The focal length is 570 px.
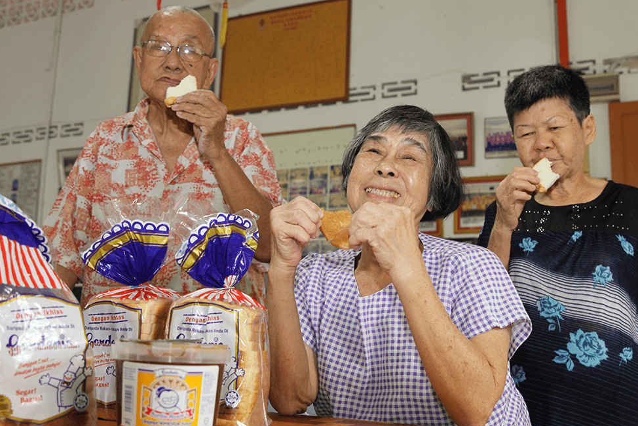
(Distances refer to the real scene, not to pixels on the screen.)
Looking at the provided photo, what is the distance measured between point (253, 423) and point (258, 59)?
3696 millimetres

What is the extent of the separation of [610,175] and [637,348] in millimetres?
1801

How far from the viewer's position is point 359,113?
3942 millimetres

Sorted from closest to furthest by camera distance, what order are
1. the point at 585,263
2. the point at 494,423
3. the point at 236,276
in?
the point at 236,276
the point at 494,423
the point at 585,263

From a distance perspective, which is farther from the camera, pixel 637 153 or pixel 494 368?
pixel 637 153

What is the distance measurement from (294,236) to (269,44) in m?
3.42

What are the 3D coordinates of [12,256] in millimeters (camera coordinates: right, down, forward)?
(-442, 63, 837)

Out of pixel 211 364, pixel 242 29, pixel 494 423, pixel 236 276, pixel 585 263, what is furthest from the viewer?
pixel 242 29

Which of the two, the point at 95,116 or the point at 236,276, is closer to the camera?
the point at 236,276

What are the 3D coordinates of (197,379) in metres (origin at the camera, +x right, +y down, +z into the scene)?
(-0.15, 0.21, 0.72)

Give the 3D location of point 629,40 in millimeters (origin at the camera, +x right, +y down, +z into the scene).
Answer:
(1799, -1001, 3283)

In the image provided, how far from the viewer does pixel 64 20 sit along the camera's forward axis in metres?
5.09

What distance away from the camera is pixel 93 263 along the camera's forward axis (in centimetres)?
104

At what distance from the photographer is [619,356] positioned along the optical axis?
1.66 meters

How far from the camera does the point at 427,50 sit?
3802 mm

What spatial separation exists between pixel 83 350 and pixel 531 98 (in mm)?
1654

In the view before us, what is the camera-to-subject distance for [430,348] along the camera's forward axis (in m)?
1.05

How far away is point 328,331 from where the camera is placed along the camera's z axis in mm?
1384

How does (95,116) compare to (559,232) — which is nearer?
(559,232)

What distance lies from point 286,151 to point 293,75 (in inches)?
22.0

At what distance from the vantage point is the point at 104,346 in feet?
3.29

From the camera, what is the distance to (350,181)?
58.7 inches

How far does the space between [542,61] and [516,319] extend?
8.92ft
